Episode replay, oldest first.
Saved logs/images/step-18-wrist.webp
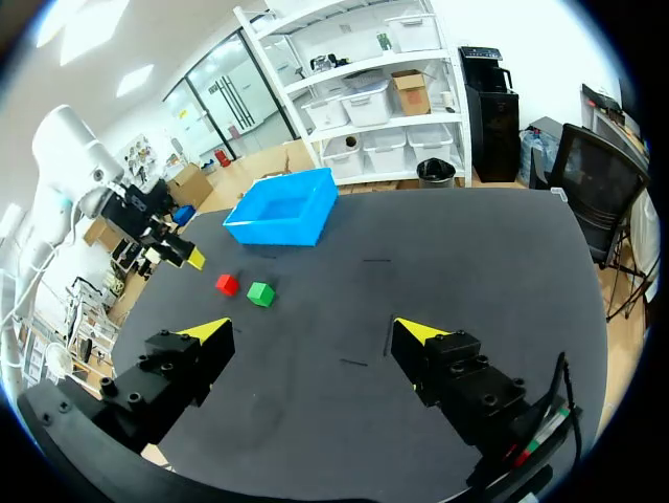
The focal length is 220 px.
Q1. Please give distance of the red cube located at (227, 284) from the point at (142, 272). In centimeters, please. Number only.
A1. 294.0

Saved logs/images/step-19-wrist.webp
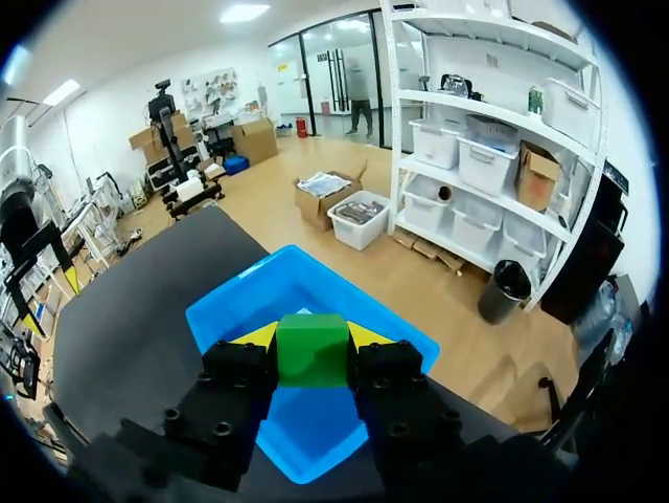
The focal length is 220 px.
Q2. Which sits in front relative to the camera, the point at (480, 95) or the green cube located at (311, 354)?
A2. green cube located at (311, 354)

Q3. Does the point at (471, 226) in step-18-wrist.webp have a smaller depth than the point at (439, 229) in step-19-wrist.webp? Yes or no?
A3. Yes.

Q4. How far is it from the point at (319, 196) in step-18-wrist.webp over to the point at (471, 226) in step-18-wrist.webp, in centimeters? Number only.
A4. 28.4

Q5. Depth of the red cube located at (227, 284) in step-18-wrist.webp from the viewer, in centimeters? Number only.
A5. 40.2

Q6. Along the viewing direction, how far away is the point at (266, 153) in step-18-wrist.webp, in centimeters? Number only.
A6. 325.0

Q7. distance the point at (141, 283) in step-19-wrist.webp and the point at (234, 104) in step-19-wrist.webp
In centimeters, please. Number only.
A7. 411.5

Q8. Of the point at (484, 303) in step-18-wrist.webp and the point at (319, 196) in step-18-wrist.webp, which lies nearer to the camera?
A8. point at (484, 303) in step-18-wrist.webp

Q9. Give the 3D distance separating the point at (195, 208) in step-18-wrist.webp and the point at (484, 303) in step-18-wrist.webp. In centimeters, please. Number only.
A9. 343.5

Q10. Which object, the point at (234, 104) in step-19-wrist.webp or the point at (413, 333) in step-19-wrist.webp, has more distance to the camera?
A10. point at (234, 104) in step-19-wrist.webp

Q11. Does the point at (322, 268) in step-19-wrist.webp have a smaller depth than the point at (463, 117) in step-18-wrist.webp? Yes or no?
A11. Yes.

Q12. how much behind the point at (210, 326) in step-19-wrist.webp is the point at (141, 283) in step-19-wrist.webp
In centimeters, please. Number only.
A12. 10.7

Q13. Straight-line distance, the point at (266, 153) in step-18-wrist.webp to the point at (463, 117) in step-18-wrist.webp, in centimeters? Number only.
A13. 295.5

